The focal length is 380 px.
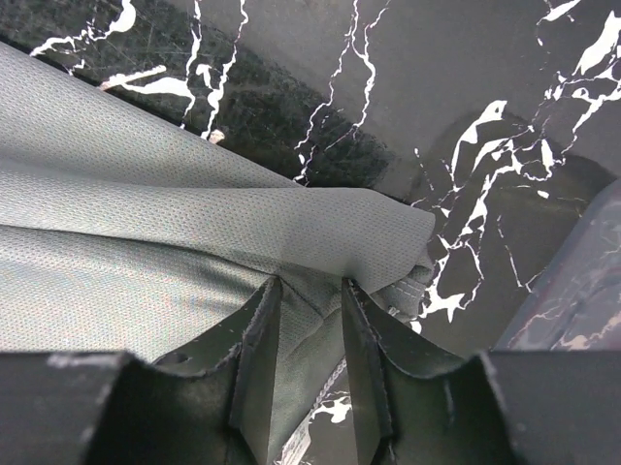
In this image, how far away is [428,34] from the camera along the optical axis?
0.136 meters

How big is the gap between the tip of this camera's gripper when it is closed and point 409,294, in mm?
42

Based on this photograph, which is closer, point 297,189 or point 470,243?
point 297,189

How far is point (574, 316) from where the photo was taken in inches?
7.35

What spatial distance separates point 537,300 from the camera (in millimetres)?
180

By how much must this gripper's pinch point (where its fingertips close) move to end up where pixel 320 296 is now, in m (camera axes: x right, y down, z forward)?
(0.004, 0.005, 0.005)

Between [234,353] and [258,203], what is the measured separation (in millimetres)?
67

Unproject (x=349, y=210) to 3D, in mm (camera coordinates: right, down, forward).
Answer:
(13, -9, 137)

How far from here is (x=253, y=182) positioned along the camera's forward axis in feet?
0.453

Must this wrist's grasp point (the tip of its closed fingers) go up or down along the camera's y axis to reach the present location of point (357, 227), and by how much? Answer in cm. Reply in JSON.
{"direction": "up", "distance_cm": 2.3}

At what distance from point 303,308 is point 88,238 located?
0.273 ft

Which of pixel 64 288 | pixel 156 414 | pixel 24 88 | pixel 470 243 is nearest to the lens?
pixel 156 414

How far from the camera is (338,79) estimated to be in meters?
0.136

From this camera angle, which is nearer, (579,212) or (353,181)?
(353,181)

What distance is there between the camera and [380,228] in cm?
13.9

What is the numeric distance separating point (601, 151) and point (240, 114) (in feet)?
0.505

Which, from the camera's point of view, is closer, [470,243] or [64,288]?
[64,288]

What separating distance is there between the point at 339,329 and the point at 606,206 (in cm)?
13.0

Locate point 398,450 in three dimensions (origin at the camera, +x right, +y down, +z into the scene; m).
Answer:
(0.014, 0.036, 0.064)

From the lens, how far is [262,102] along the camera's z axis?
13.3 cm

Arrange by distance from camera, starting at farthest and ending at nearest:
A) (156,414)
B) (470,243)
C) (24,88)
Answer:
(470,243), (24,88), (156,414)

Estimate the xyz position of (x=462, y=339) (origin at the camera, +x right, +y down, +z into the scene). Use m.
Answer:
(0.070, 0.049, 0.180)

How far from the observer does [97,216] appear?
12.6 centimetres

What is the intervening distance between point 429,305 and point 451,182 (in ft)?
0.182

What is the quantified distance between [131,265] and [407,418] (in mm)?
115

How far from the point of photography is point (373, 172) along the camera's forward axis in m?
0.148

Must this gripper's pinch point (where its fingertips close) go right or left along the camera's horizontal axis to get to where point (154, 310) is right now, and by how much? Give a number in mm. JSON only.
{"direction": "left", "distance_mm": 60}
